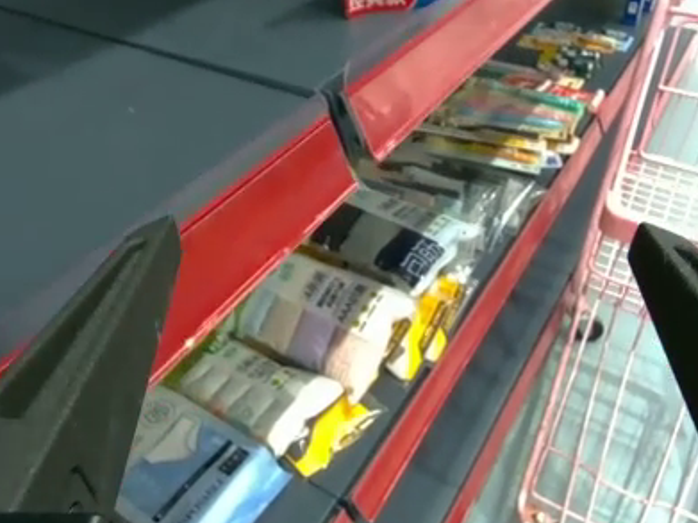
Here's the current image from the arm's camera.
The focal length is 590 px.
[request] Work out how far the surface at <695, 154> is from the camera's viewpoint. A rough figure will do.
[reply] approximately 1.93m
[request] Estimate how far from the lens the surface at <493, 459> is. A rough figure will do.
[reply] approximately 1.04m
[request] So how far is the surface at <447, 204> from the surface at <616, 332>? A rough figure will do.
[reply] approximately 0.75m
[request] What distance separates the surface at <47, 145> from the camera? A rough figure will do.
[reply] approximately 0.26m
